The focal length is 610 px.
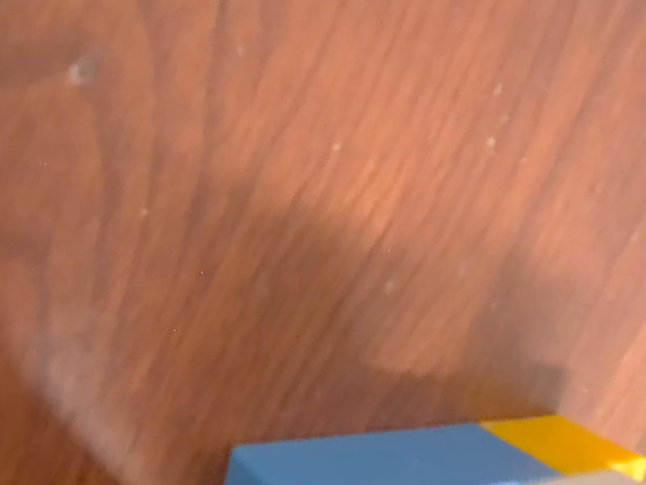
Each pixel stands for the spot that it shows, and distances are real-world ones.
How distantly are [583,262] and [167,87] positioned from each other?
0.105 m

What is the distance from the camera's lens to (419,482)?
105 millimetres

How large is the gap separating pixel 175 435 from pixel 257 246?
28mm

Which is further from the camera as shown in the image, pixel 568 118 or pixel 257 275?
pixel 568 118

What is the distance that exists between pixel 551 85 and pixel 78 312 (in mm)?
92

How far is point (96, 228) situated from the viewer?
6.9 centimetres

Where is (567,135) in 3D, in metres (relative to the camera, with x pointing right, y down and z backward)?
(0.042, -0.019, -0.130)

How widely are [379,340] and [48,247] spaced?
0.062 meters

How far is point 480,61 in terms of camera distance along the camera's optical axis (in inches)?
4.25

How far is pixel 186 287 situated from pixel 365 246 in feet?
0.107

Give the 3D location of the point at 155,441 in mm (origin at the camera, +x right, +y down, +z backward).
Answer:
(-24, 27, -84)

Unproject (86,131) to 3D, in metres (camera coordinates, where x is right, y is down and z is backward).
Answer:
(-0.027, -0.012, -0.066)

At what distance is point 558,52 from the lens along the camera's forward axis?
121 mm

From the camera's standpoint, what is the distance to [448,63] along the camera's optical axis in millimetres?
103

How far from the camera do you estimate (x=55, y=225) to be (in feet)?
0.216

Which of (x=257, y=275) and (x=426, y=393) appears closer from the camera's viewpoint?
(x=257, y=275)

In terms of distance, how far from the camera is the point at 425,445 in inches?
4.63

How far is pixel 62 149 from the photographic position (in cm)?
6.4

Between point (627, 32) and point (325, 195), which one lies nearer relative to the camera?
point (325, 195)

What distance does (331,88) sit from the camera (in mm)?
89

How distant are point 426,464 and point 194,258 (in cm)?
5.7
